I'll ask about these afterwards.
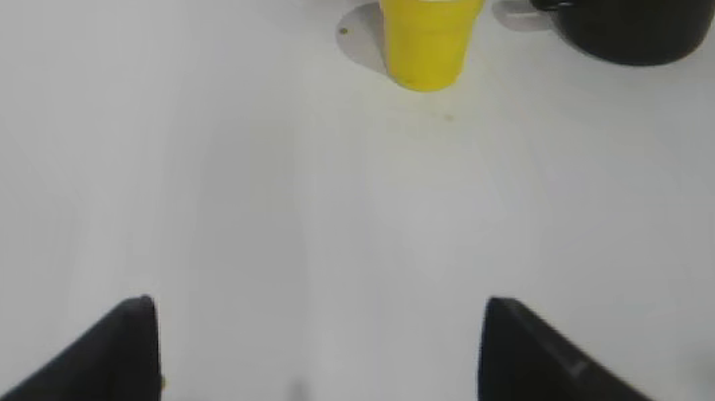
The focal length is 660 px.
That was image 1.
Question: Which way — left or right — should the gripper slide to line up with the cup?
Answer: right

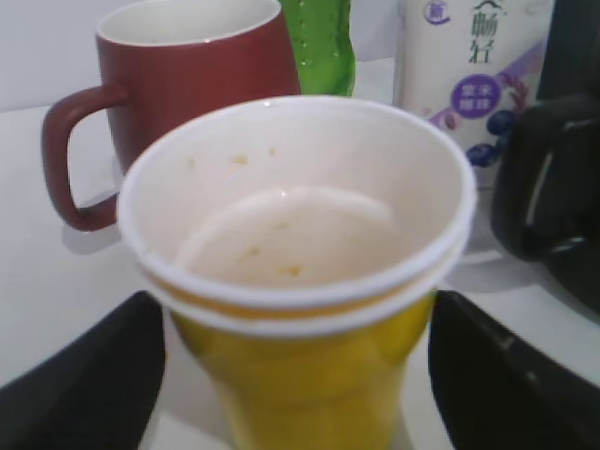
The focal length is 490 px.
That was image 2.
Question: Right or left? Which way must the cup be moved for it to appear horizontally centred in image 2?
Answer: right

